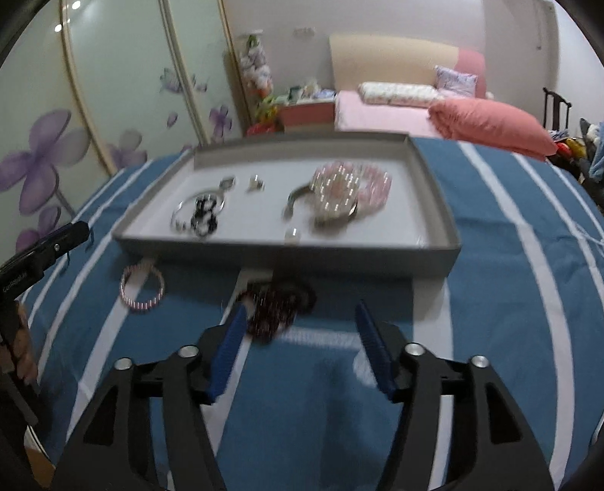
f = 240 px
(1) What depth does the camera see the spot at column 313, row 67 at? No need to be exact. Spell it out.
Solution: One thousand six hundred sixty-three millimetres
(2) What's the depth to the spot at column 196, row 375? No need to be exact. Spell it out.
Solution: Sixty-four millimetres
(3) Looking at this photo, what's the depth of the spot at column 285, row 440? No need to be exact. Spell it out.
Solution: Ninety-seven millimetres
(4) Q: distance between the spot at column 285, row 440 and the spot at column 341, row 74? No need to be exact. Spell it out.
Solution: Two thousand two hundred thirty-four millimetres
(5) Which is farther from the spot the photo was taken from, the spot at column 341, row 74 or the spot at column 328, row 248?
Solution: The spot at column 341, row 74
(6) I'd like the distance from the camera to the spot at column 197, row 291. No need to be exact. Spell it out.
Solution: One hundred seventy-seven millimetres
